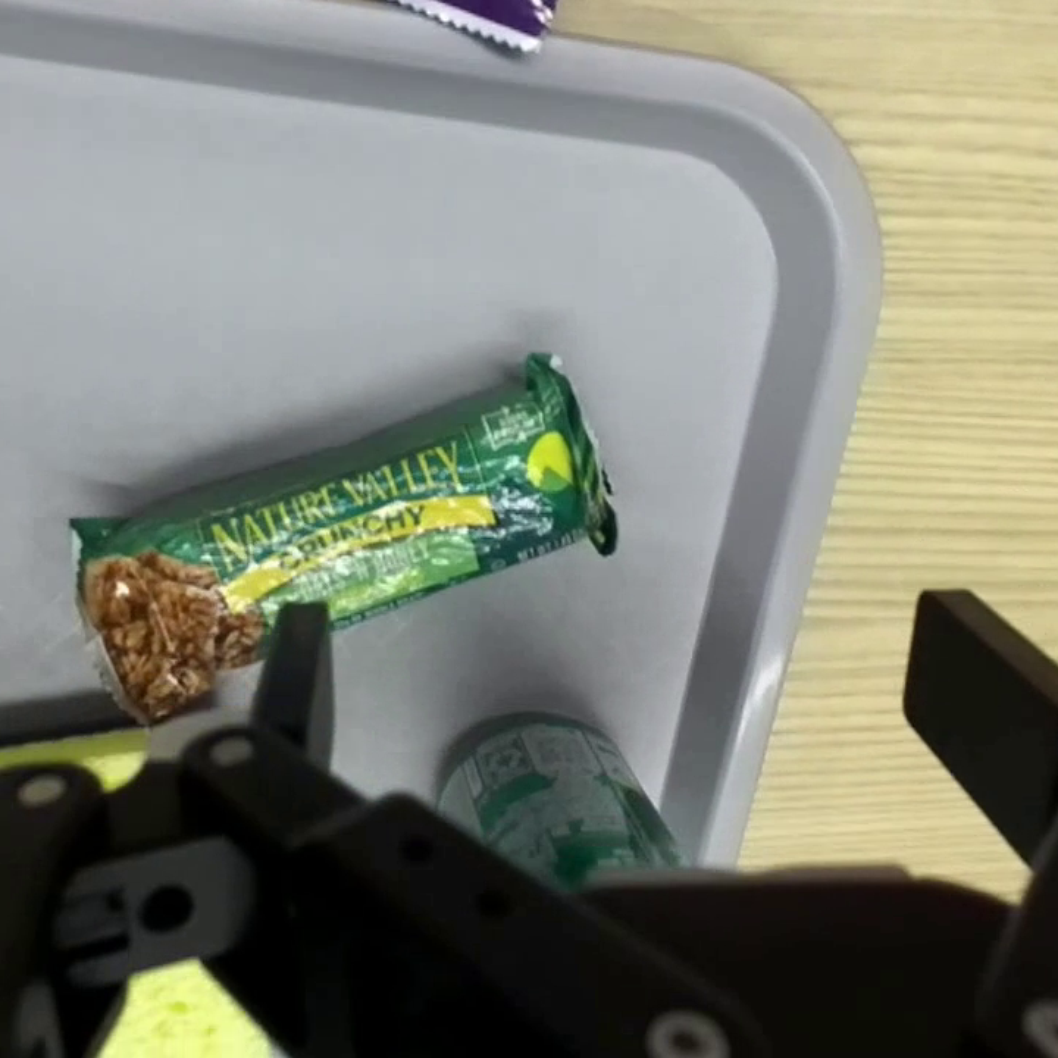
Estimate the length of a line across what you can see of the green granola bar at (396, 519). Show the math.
True size ≈ 12.7 cm
Edges: (90, 630), (596, 448)
Size in the image = √((596 - 90)² + (630 - 448)²) = 538 px
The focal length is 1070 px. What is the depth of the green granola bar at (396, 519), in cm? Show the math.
Depth = focal length × true size / size in the image = 1070 × 12.7 / 538 = 25.3 cm
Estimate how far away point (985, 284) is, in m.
0.28
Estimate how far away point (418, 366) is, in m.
0.26
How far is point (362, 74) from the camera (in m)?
0.23
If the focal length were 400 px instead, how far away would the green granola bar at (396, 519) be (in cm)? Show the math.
Depth = focal length × true size / size in the image = 400 × 12.7 / 538 = 9.4 cm
